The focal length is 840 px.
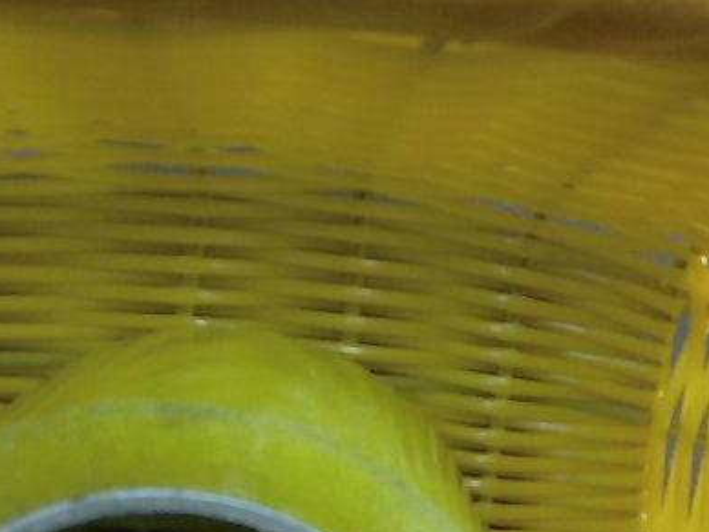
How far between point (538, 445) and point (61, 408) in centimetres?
9.2

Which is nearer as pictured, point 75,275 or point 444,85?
point 444,85

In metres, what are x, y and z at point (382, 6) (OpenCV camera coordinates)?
(0.003, -0.032, 0.102)

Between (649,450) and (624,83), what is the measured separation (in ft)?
0.278

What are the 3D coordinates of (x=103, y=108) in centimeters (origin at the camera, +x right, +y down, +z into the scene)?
(-3.9, -2.5, 13.4)

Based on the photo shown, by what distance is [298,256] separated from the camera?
0.527ft

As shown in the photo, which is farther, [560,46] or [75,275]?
[75,275]

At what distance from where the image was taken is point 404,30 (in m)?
0.105

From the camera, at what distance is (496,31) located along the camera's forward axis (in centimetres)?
10.4

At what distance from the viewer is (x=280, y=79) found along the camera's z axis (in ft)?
0.393

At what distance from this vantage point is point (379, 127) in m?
0.135

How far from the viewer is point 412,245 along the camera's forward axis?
161 millimetres

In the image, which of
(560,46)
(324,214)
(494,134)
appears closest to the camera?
(560,46)

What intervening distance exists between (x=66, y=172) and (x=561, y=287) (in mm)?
95

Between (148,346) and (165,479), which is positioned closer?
(165,479)

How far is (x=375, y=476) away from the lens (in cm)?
11.5

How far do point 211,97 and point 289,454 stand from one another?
0.054m

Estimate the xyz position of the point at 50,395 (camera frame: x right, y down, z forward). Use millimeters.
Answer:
(-47, 20, 134)

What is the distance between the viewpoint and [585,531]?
6.65 inches

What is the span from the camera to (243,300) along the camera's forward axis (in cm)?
16.2

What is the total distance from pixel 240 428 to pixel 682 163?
0.081m

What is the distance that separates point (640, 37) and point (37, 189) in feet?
0.359

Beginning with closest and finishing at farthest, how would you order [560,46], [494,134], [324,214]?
[560,46] → [494,134] → [324,214]
